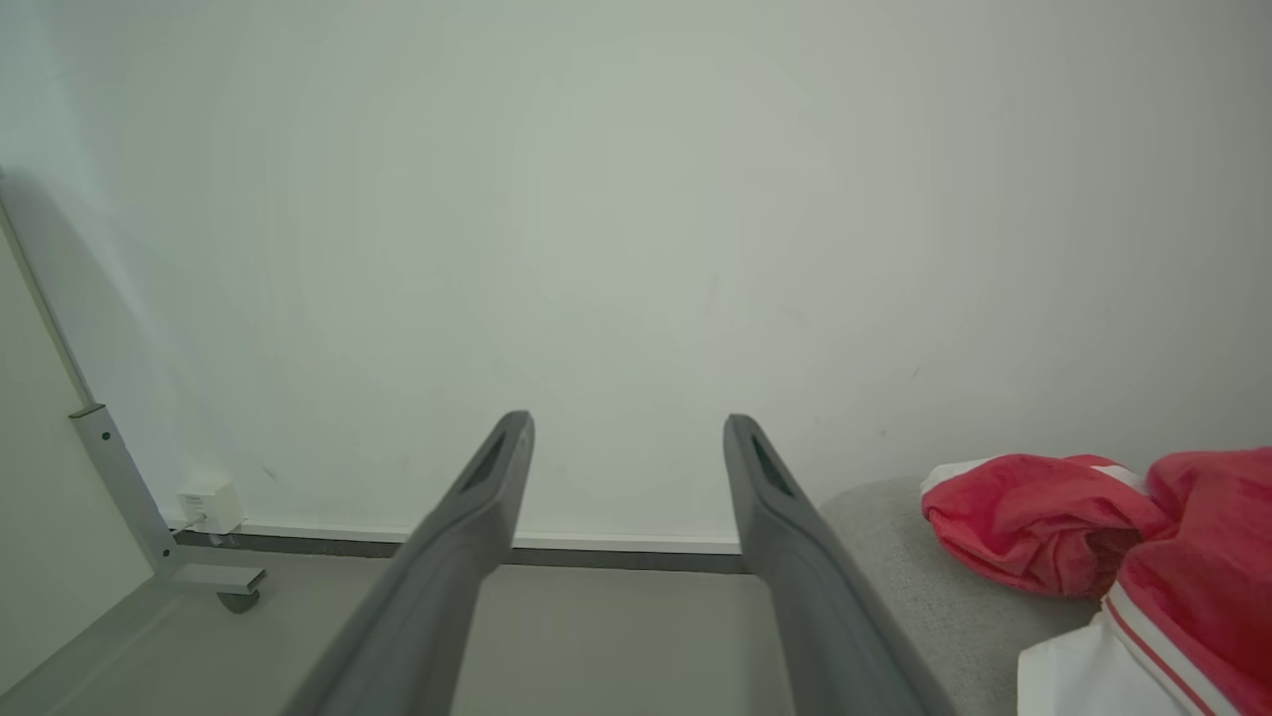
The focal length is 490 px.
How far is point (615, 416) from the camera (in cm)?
72.8
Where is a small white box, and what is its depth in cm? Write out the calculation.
Position in the image: (210, 500)
Opposite edges: (186, 518), (237, 499)
Size in pixels = sqrt((237 - 186)^2 + (518 - 499)^2) = 54 px
Physical size: about 9.6 cm
Depth = focal length * physical size / size in pixels = 490 * 9.6 / 54 = 87.1 cm
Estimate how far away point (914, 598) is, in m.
0.335
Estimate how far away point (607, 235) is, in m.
0.625
